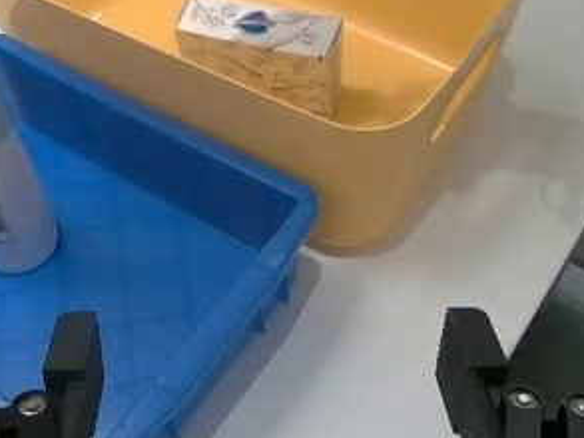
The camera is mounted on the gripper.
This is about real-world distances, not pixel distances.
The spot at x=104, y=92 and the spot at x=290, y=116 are 12.8 centimetres apart.
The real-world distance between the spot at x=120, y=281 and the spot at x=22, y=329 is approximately 6.0 centimetres.
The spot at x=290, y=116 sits 36.8 centimetres from the camera.
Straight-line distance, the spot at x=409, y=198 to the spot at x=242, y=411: 15.3 centimetres.
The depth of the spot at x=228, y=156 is 40.9 centimetres.
